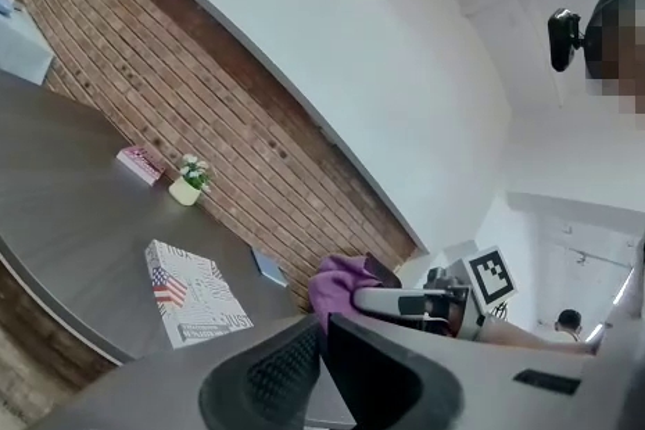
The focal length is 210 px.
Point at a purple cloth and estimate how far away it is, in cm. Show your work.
Location: (341, 275)
Edges: (311, 303), (367, 270)
Size in the image = √((367 − 311)² + (303 − 270)²) = 65 px
Real size ≈ 7.2 cm
Depth = focal length × real size / size in the image = 210 × 7.2 / 65 = 23.3 cm
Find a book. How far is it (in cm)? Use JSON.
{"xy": [200, 310], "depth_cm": 30.2}
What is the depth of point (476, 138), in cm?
128.8
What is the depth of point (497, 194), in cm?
116.9
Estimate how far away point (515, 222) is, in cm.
139.5
